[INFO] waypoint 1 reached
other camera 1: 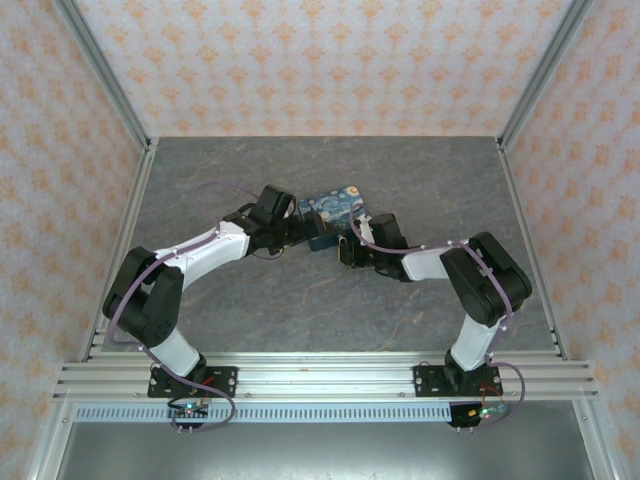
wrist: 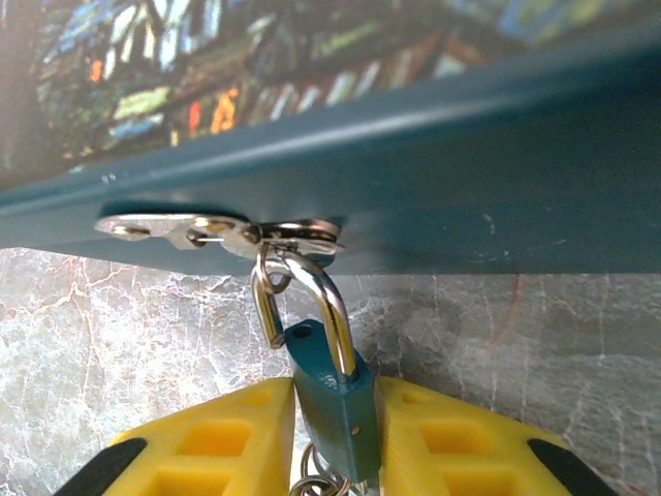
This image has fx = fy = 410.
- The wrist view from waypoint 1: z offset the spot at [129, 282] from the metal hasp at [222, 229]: 0.107 m
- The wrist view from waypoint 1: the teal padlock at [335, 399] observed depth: 0.074 m
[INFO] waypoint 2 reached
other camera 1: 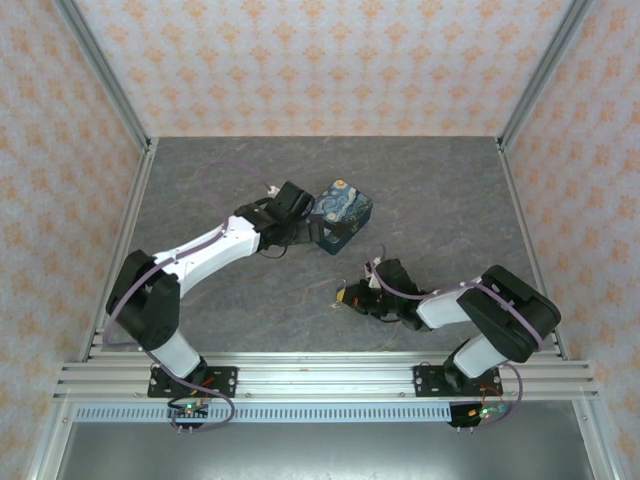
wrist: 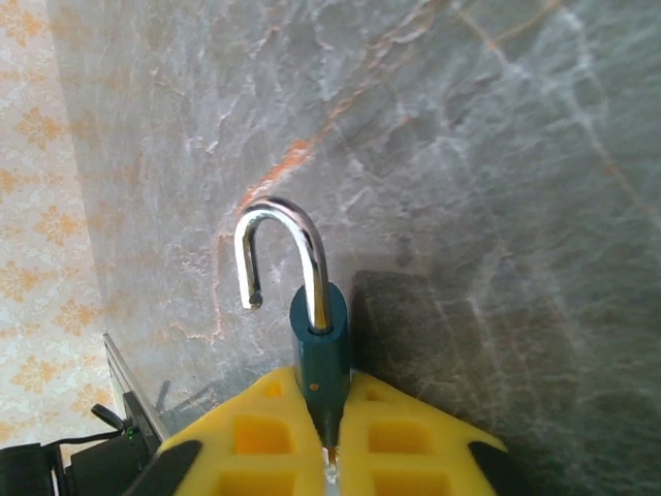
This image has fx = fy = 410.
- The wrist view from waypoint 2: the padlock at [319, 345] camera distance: 0.074 m
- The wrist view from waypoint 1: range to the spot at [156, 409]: 0.138 m
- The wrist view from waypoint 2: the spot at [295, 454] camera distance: 0.062 m
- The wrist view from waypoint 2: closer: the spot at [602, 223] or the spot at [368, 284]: The spot at [602, 223]
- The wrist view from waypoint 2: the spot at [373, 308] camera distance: 0.087 m
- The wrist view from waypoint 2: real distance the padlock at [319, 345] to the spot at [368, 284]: 0.019 m
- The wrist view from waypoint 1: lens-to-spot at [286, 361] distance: 0.114 m
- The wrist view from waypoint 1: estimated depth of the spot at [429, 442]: 0.072 m
